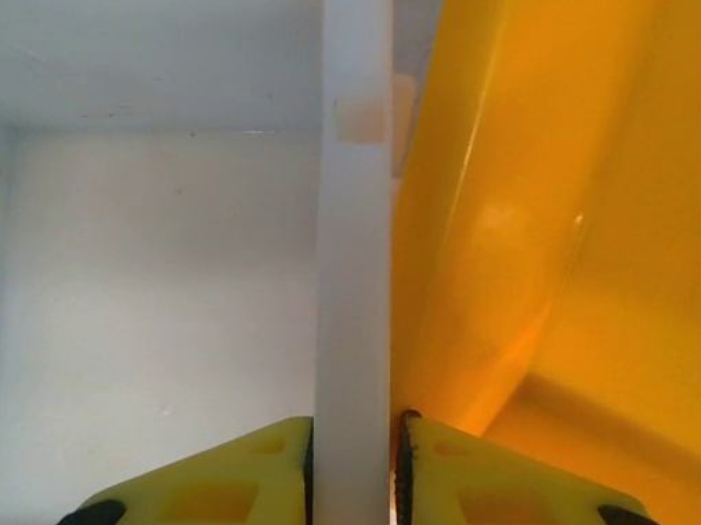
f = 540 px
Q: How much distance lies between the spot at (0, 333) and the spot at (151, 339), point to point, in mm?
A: They're about 44 mm apart.
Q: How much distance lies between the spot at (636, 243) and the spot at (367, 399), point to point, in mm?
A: They're about 115 mm apart.
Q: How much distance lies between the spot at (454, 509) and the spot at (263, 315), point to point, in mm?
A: They're about 100 mm apart.
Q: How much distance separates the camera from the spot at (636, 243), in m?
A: About 0.155 m.
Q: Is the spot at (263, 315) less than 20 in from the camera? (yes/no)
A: yes
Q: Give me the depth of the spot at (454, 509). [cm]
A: Its depth is about 6.2 cm.
